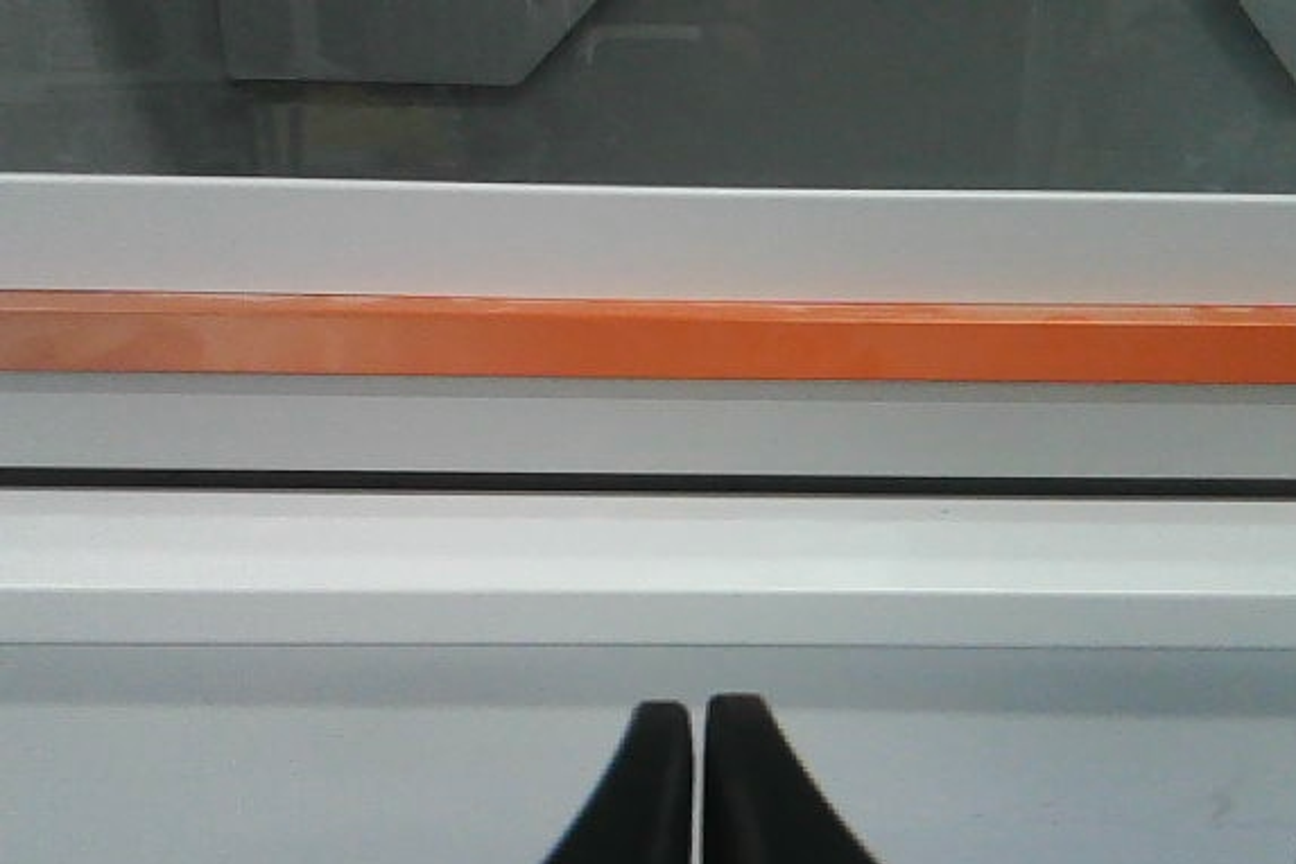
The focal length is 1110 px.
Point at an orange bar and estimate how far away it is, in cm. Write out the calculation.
Position in the image: (727, 340)
Opposite edges: (723, 378), (724, 301)
Apparent span = sqrt((724 - 723)^2 + (378 - 301)^2) = 77 px
Physical span: about 2.5 cm
Depth = focal length * physical span / apparent span = 1110 * 2.5 / 77 = 36.0 cm
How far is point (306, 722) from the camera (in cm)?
36.4
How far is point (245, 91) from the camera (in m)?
1.022
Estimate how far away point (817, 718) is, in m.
0.372
